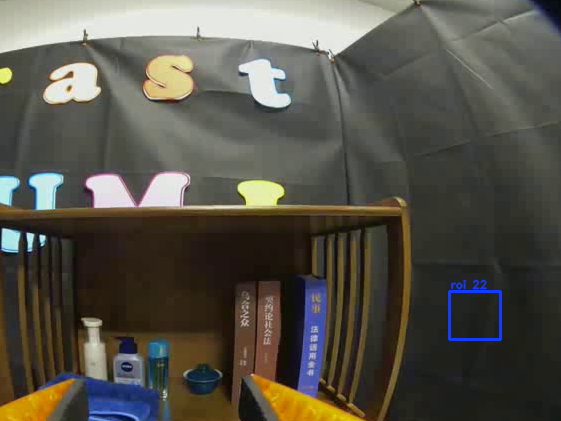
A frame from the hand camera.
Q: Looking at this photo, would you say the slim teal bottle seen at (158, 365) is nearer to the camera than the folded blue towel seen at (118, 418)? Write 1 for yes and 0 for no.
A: 0
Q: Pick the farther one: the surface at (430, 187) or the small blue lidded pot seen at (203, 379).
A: The surface at (430, 187)
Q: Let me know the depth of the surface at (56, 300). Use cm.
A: Around 50.8 centimeters
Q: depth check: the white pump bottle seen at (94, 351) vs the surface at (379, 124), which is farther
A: The surface at (379, 124)
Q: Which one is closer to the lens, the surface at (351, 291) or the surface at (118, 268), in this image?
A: The surface at (351, 291)
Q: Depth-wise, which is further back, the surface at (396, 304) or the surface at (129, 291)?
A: The surface at (129, 291)
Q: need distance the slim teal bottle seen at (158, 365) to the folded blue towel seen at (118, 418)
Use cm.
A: Around 20.0 centimeters
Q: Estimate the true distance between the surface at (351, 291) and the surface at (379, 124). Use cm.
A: Around 97.6 centimeters
